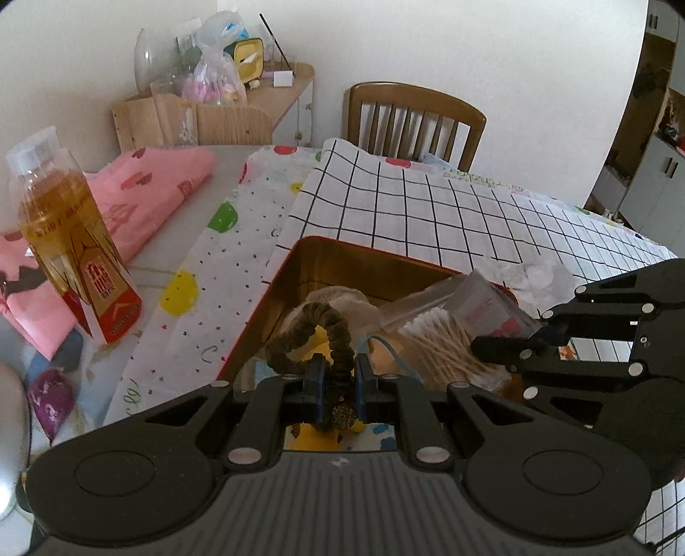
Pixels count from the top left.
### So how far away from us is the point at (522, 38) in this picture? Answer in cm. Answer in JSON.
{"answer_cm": 71.3}

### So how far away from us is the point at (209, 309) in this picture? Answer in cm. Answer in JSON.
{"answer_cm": 26.8}

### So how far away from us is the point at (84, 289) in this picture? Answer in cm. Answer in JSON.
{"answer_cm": 18.4}

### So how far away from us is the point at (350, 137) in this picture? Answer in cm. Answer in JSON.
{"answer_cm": 102.6}

